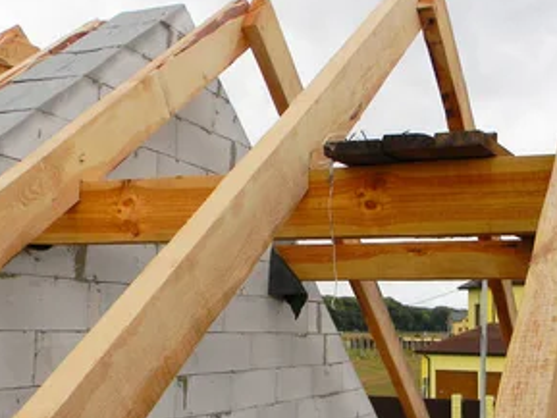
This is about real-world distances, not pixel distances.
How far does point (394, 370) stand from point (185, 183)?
10.6ft

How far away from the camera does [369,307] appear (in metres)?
5.41

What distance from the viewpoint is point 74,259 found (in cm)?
353

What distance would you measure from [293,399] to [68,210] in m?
2.78

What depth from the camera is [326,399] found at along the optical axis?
5855 millimetres

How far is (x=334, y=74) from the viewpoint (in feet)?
10.5

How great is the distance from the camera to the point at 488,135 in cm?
271

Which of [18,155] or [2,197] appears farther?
[18,155]

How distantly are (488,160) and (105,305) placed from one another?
5.95 ft

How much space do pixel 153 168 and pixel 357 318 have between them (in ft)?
90.0

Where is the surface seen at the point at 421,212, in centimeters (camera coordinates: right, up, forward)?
(49, -2, 292)

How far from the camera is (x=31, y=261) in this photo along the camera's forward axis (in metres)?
3.27

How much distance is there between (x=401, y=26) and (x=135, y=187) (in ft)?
5.95

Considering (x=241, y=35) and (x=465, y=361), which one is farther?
(x=465, y=361)

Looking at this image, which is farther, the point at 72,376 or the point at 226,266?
the point at 226,266

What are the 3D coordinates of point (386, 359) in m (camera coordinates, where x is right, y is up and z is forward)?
(0.74, -1.03, 5.71)

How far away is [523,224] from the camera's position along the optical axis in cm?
281

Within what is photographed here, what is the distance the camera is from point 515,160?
279 cm

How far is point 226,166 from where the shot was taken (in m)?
4.94

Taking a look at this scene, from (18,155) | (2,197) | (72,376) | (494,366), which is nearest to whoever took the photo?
(72,376)

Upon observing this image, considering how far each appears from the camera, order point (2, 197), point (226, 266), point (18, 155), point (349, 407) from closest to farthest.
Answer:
point (226, 266), point (2, 197), point (18, 155), point (349, 407)

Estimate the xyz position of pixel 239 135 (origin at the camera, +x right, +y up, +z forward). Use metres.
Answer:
(-0.24, 0.45, 5.14)

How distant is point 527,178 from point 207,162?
2.31 metres
